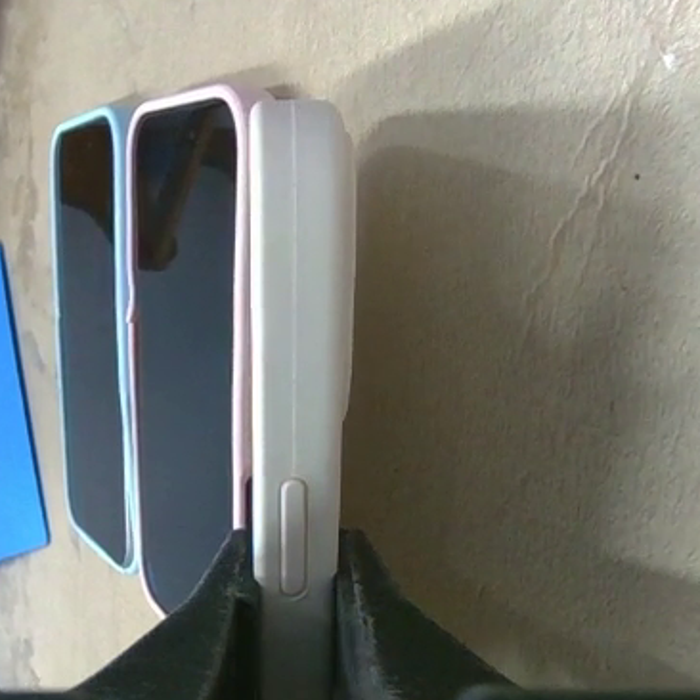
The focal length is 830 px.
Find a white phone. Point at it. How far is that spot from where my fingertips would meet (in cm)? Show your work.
Where the fingertips would meet: pixel (299, 544), depth ≈ 15.0 cm
White phone: pixel (301, 150), depth ≈ 10.5 cm
Ahead = object depth - fingertip depth = 10.5 - 15.0 = -4.5 cm
Right of the fingertips ≈ 0.1 cm
Down from the fingertips ≈ -5.4 cm
Straight-line distance = √(ahead² + right² + down²) = √((-4.5)² + 0.1² + (-5.4)²) = 7.0 cm
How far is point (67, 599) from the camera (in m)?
0.40
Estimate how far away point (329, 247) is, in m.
0.11
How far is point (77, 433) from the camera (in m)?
0.31
